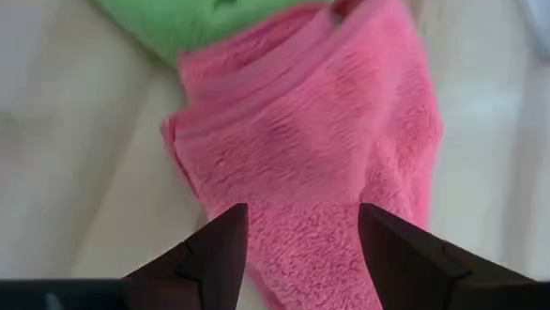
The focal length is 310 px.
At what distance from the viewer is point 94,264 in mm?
130

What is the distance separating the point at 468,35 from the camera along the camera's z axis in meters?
0.222

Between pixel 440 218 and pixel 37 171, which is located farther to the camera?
pixel 440 218

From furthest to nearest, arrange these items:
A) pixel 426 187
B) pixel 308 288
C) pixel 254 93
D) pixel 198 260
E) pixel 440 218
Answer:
pixel 440 218, pixel 426 187, pixel 308 288, pixel 254 93, pixel 198 260

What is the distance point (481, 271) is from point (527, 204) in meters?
0.218

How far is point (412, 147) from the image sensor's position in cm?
15.3

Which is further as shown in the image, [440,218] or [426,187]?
[440,218]

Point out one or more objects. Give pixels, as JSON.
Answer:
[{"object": "pink towel", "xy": [309, 152]}]

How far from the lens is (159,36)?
0.133 meters

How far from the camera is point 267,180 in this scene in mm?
126

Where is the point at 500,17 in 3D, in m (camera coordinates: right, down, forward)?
(0.176, -0.107, 0.236)

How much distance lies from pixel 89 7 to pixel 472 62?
9.53 inches

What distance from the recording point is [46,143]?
13.0 cm

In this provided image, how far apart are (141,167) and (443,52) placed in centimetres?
20.8

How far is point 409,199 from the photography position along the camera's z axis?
0.153 m

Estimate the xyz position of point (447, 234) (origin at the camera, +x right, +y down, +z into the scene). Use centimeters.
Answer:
(11.1, 5.1, 19.3)

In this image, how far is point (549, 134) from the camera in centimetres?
23.8

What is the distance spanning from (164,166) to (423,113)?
0.130m
